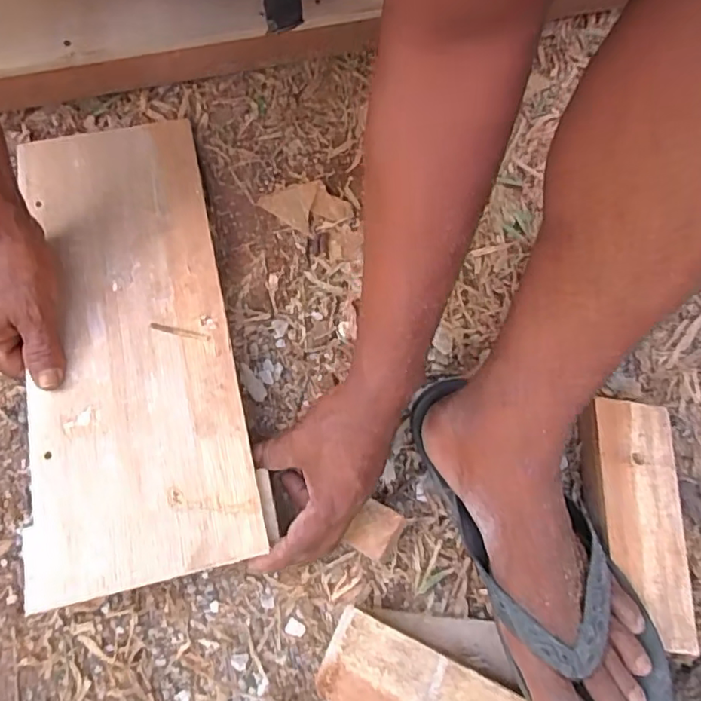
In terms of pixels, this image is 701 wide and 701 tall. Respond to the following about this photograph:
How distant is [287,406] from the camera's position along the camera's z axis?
488 mm

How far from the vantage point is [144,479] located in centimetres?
41.5

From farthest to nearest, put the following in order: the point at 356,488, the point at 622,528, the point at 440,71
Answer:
the point at 622,528 → the point at 356,488 → the point at 440,71

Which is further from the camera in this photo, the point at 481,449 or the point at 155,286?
the point at 155,286

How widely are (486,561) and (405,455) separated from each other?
0.333 feet

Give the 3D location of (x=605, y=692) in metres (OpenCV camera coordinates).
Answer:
(0.155, 0.208, 0.384)

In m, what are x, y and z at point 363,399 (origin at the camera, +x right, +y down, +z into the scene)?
(0.008, 0.032, 0.387)

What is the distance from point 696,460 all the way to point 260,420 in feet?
1.19

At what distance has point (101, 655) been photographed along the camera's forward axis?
0.44m

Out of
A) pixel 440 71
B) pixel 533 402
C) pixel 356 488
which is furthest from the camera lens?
pixel 356 488

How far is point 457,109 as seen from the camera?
0.908 feet

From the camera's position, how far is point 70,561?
0.40 m

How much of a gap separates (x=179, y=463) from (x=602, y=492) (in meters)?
0.32

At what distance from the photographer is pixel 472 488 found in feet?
1.32

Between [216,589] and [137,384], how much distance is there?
170 mm

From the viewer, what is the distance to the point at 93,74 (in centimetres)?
49.9

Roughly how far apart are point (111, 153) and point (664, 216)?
446 millimetres

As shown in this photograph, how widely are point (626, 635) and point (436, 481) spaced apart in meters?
0.15

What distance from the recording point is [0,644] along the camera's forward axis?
0.44m

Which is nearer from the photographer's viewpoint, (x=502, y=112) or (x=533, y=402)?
(x=502, y=112)

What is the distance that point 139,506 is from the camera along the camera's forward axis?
41.0cm

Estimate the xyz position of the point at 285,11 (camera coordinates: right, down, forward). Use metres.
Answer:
(-0.040, -0.208, 0.332)
